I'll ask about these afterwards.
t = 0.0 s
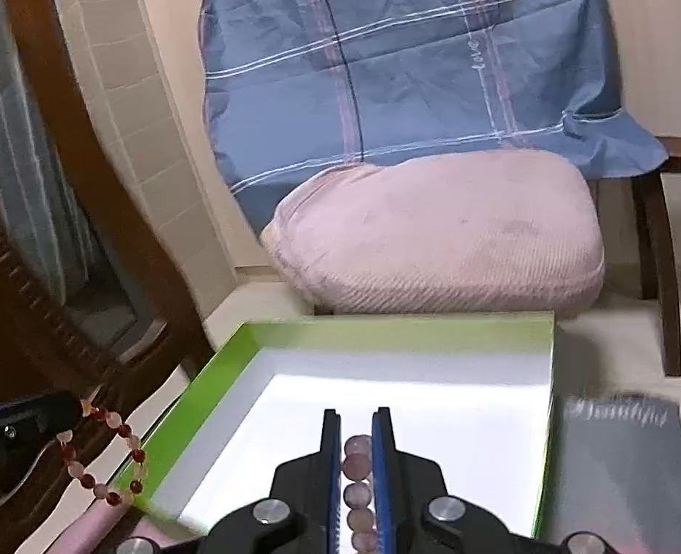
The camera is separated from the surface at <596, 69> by 736mm.
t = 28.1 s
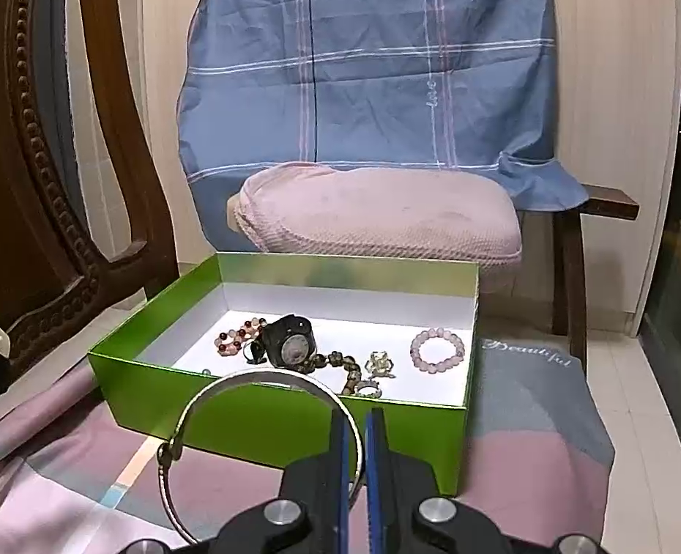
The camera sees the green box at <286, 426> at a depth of 258mm.
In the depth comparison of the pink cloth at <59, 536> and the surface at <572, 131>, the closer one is the pink cloth at <59, 536>.
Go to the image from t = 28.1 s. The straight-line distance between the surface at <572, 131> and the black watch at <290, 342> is 936mm.
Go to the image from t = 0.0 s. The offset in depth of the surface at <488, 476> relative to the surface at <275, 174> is -700mm.
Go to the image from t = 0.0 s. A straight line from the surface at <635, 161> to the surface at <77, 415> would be 825mm long.
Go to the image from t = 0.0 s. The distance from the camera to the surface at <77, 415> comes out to 172mm.
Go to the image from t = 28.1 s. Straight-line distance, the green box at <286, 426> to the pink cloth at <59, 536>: 178mm.
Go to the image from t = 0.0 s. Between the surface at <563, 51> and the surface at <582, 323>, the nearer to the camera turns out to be the surface at <563, 51>.
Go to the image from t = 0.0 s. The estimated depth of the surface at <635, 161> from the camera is 640mm.
